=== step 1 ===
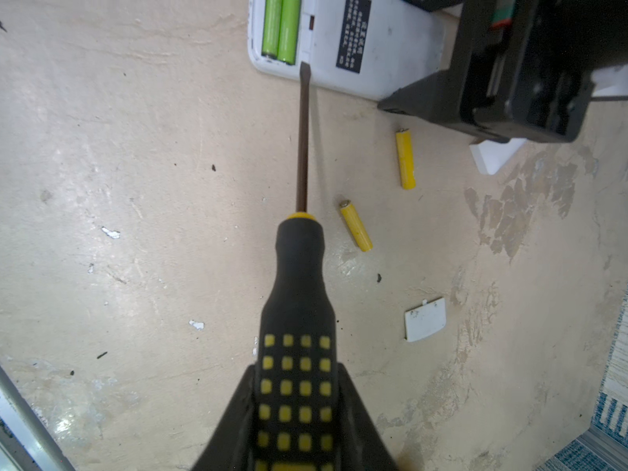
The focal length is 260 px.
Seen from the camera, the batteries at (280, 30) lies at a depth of 145 mm.
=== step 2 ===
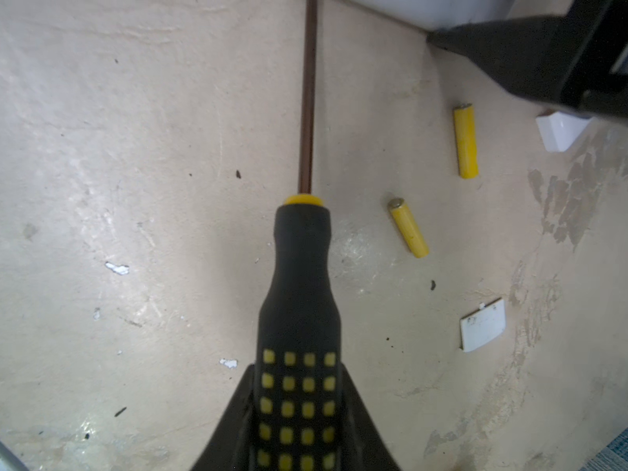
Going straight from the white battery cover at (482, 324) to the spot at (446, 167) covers 142 mm.
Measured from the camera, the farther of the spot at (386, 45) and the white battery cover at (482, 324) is the white battery cover at (482, 324).
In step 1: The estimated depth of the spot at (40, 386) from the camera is 156 mm.
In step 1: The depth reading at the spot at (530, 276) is 340 mm.
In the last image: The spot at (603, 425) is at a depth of 471 mm.
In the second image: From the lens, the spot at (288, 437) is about 62 mm away.
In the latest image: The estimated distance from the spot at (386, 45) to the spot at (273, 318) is 142 mm.
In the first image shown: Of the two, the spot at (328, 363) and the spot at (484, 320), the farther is the spot at (484, 320).
